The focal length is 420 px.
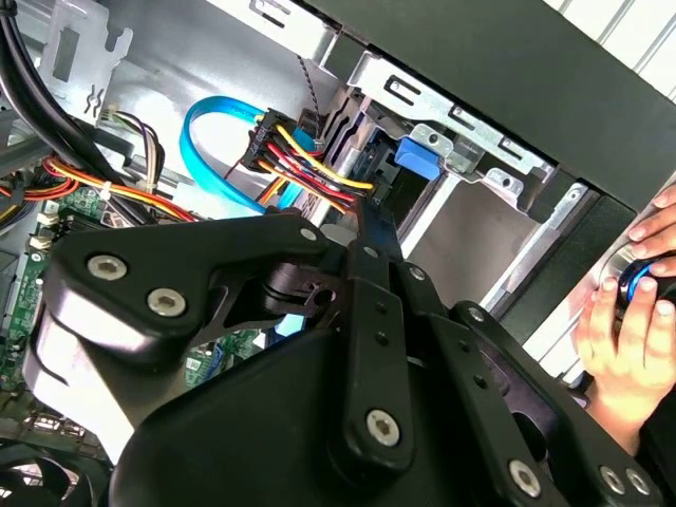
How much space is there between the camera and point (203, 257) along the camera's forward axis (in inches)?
3.38

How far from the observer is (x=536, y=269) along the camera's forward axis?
169mm

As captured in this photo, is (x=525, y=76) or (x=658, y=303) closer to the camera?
(x=525, y=76)

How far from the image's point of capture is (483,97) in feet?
0.439

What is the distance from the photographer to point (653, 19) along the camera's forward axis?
0.290 m

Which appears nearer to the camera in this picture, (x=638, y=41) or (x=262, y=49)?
(x=262, y=49)

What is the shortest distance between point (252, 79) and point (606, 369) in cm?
40.1

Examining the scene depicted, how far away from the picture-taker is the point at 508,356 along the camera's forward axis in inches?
4.21

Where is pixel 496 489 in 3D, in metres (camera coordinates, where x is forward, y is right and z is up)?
(0.062, 0.024, -0.036)

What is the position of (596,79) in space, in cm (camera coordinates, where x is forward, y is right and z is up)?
(13.4, 8.4, 5.6)

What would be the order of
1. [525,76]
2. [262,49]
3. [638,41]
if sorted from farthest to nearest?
[638,41] → [262,49] → [525,76]

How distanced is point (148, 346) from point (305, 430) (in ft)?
0.093

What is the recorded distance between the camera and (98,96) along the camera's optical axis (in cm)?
22.6

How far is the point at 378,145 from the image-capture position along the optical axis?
16.5cm

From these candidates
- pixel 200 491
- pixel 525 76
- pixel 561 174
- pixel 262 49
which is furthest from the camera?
pixel 262 49

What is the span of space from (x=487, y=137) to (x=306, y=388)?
111mm

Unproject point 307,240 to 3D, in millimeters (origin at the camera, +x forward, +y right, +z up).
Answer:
(112, -8, 3)

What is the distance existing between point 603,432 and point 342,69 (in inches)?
4.70

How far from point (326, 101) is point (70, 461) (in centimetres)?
35.4

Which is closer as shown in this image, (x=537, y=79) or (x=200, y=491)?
(x=200, y=491)

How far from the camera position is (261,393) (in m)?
0.069

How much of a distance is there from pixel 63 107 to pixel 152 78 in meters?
0.068

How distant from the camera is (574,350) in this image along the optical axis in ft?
1.393
